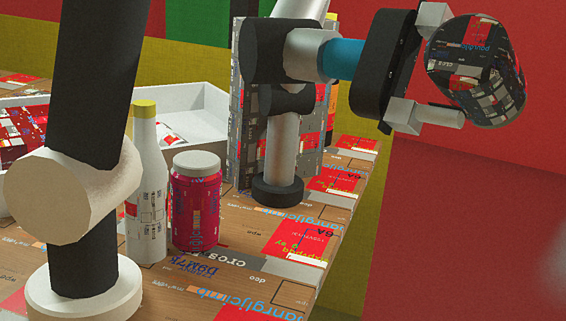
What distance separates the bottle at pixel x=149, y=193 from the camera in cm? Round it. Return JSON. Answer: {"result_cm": 71}
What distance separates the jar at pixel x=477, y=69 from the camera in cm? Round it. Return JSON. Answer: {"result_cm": 41}
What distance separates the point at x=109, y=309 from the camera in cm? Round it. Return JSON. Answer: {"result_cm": 61}
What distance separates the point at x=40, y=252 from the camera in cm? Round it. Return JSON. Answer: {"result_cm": 76}
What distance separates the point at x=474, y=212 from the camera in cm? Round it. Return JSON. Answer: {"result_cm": 253}
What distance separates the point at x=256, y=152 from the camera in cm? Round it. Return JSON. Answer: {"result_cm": 98}
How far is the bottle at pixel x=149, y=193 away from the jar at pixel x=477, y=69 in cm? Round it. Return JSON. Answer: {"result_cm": 46}
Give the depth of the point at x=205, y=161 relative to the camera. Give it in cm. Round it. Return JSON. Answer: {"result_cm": 76}
